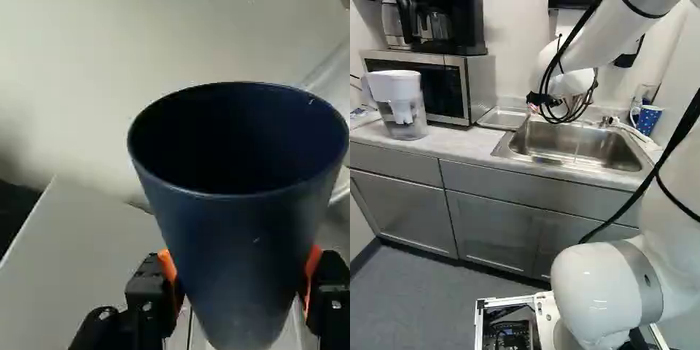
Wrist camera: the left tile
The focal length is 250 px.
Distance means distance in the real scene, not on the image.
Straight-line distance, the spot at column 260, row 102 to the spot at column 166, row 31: thirty centimetres.
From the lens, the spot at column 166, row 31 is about thirty-seven centimetres away.
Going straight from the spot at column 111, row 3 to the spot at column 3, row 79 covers twenty-two centimetres.
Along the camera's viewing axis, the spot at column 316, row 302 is eleven centimetres out.
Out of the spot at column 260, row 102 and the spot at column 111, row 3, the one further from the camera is the spot at column 111, row 3.
